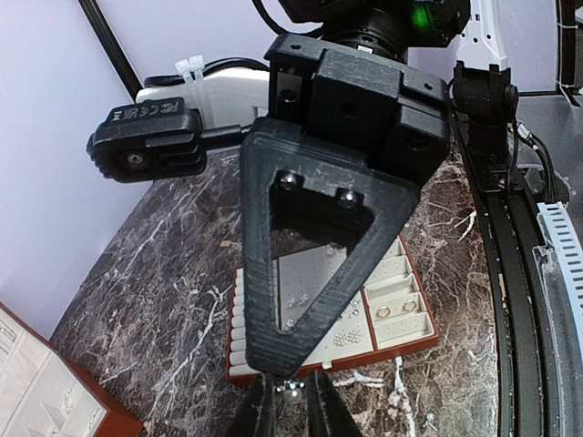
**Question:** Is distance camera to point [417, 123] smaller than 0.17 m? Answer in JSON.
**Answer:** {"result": true}

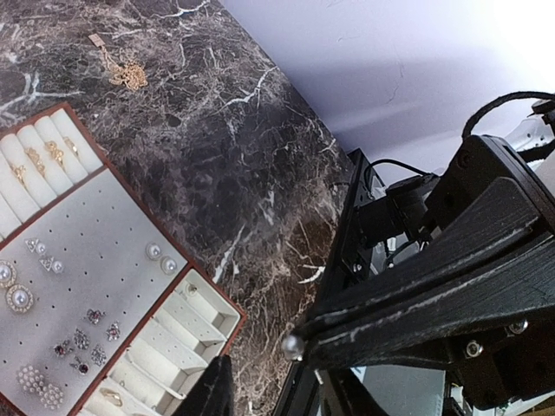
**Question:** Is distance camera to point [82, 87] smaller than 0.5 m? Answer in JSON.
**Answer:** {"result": true}

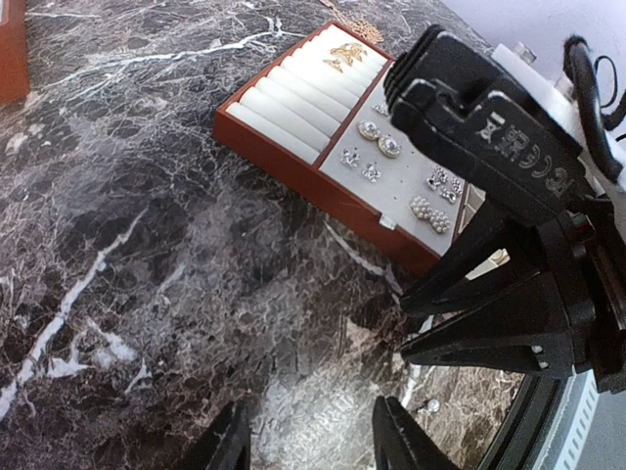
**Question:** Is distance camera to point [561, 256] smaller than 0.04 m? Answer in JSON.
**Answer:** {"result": false}

